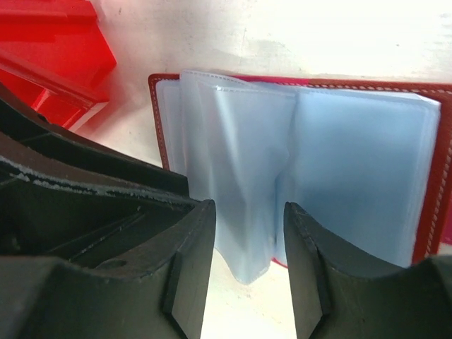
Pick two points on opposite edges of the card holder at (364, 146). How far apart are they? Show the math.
True span ~ 12.5 cm
Edge pixels: (187, 175), (449, 189)
Span in pixels = sqrt((449 - 187)**2 + (189 - 175)**2) = 262 px
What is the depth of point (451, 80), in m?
0.10
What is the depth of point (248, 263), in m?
0.16
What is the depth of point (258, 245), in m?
0.16
